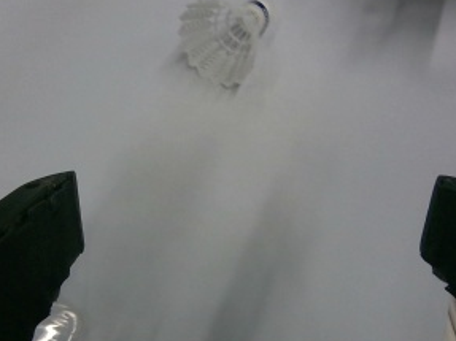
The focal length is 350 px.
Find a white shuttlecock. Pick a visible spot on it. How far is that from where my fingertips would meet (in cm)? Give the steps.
Where the fingertips would meet: at (248, 195), depth: about 11.4 cm
White shuttlecock: at (213, 51), depth: about 28.4 cm
Forward = object depth - fingertip depth = 28.4 - 11.4 = 17.0 cm
Right of the fingertips: about -1.4 cm
Down from the fingertips: about -10.8 cm
Straight-line distance = sqrt(forward^2 + right^2 + down^2) = sqrt(17.0^2 + (-1.4)^2 + (-10.8)^2) = 20.2 cm
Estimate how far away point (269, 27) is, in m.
0.30
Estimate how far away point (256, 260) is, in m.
0.21
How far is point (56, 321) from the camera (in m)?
0.20
